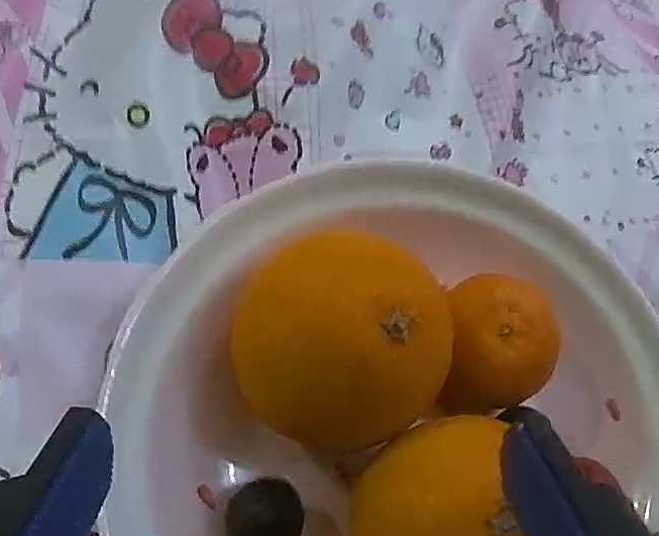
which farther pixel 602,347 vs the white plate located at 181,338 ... Pixel 602,347.
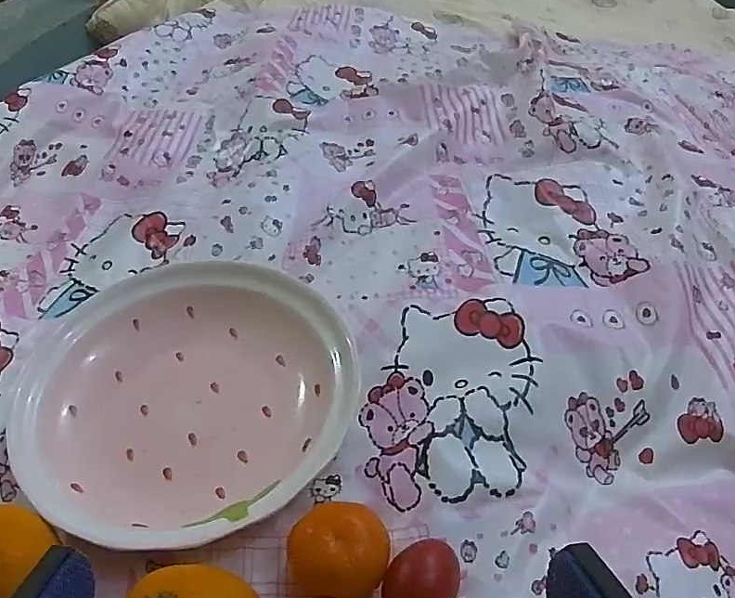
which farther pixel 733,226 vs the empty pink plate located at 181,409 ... Pixel 733,226.
